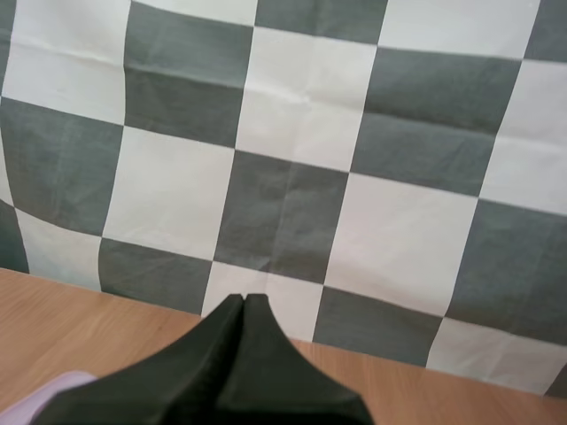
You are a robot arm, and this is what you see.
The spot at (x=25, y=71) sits 44.3 cm from the camera.
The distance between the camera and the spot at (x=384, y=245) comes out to 43.8 cm.
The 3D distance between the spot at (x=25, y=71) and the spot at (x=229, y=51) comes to 27.0 cm.
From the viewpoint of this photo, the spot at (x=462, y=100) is 39.7 cm away.
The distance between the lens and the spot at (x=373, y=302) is 45.1 cm.
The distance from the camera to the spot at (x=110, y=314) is 43.6 cm.
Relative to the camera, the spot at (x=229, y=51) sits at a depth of 42.7 cm.
